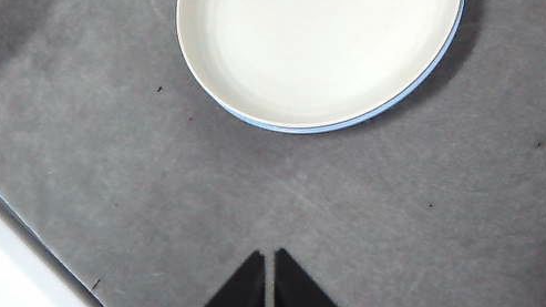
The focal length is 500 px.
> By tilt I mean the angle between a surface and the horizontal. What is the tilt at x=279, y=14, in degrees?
1°.
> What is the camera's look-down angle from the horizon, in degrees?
64°.
